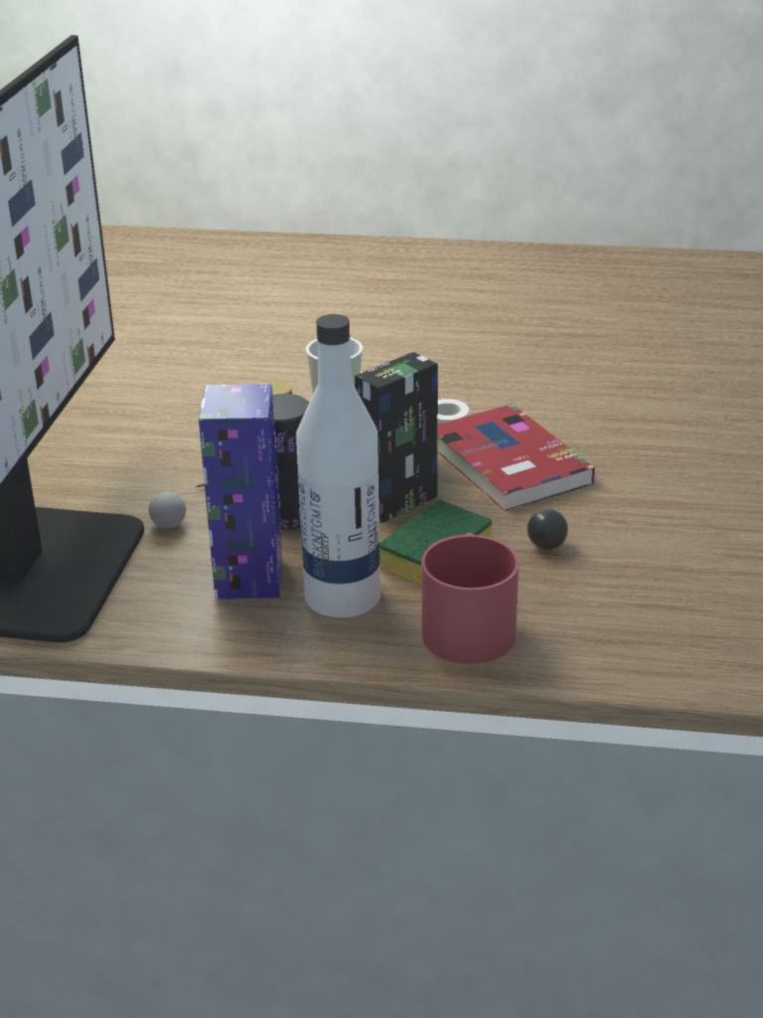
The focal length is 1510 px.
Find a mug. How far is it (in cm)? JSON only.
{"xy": [469, 610], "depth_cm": 138.6}
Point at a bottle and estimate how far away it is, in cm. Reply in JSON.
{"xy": [338, 484], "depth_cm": 140.2}
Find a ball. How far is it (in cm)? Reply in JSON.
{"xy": [547, 529], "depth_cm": 155.1}
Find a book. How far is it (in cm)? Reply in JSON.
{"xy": [512, 457], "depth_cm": 169.6}
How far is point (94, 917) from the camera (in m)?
1.257
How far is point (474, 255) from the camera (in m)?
2.237
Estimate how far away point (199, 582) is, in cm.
153.8
